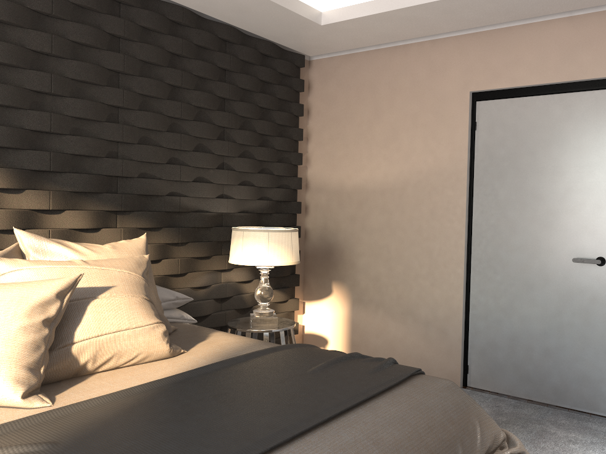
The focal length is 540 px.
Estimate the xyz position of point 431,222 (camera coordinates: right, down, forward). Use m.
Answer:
(0.94, -0.03, 3.89)

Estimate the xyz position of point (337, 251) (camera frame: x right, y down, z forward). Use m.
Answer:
(0.28, 0.21, 4.46)

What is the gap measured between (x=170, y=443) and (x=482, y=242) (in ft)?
9.15

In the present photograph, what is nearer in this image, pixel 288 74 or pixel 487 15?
pixel 487 15

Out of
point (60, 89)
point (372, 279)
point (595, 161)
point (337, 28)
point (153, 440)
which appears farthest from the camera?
point (372, 279)

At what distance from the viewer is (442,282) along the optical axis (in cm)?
384

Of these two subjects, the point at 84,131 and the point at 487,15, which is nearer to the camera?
the point at 84,131

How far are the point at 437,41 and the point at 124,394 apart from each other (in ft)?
10.4

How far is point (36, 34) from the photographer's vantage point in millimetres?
2885

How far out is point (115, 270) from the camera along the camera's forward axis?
2267mm

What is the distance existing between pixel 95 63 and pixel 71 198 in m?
0.76

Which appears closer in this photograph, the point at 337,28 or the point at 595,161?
the point at 595,161

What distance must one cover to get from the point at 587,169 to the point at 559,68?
67cm

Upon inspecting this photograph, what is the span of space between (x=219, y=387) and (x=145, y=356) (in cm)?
45

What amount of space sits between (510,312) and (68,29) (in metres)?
3.14

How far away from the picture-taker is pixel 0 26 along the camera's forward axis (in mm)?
2787

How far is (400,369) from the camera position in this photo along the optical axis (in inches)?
85.0

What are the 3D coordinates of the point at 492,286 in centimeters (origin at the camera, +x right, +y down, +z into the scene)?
(131, 41, 365)

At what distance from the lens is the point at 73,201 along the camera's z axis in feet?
10.1

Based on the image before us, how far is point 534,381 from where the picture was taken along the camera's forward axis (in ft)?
11.4

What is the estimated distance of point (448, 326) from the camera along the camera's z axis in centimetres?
381

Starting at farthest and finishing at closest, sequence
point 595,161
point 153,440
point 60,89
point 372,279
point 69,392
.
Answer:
point 372,279 → point 595,161 → point 60,89 → point 69,392 → point 153,440

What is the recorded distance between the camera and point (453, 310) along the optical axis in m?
3.79
